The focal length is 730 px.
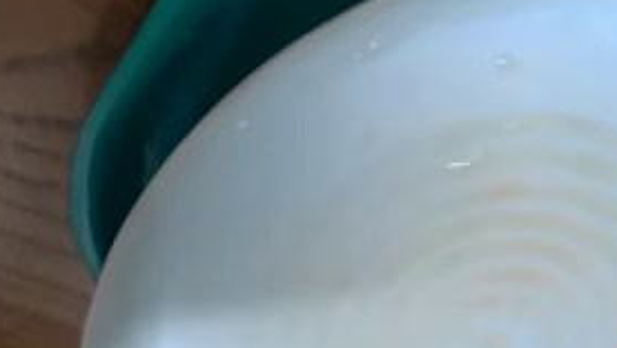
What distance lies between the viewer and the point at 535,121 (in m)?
0.141

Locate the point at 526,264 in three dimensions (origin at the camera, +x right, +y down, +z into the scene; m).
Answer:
(0.043, 0.018, 0.155)

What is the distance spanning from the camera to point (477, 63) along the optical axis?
0.133 metres

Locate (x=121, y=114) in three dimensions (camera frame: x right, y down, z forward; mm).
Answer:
(-39, -12, 147)

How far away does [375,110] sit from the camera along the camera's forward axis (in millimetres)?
132

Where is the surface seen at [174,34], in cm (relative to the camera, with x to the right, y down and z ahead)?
(-2.7, -2.8, 14.1)

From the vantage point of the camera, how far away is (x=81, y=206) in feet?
0.519

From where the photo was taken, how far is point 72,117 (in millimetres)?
148

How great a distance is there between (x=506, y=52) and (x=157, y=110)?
0.067 metres

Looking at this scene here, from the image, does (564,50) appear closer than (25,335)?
Yes

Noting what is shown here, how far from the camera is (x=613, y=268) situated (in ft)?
0.525

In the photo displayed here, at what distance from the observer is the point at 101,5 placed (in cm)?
13.8

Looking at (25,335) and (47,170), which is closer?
(47,170)

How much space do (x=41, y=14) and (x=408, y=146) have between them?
76mm

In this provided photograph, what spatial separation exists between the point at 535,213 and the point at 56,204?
101 mm

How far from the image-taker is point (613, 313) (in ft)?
0.541

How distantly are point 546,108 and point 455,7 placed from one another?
0.028 m

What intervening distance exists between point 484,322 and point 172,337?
2.57 inches

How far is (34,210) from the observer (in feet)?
0.518

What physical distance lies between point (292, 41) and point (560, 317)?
81mm
